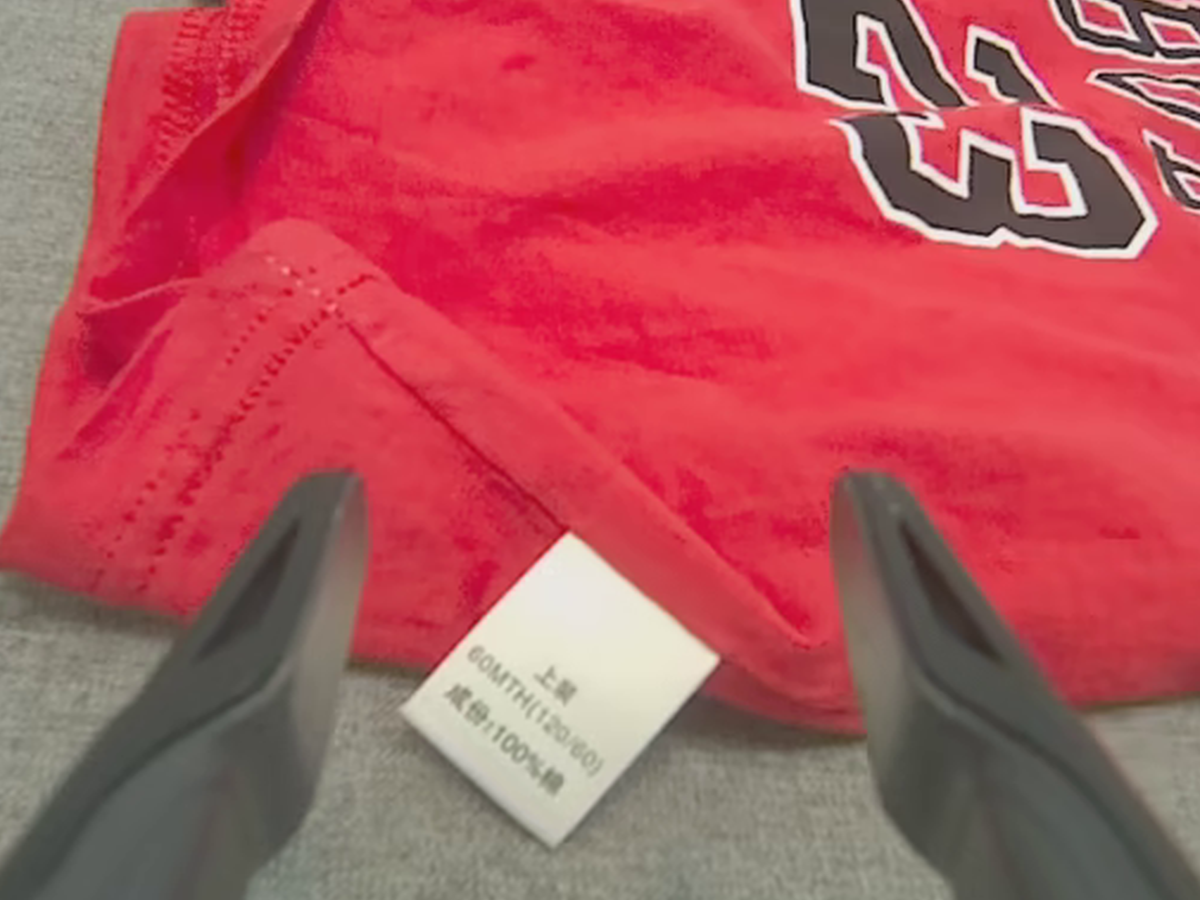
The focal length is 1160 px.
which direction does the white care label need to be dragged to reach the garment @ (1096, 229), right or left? right
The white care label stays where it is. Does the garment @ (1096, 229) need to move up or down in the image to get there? down
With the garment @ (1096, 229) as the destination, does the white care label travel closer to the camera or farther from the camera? farther
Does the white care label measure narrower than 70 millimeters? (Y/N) Y
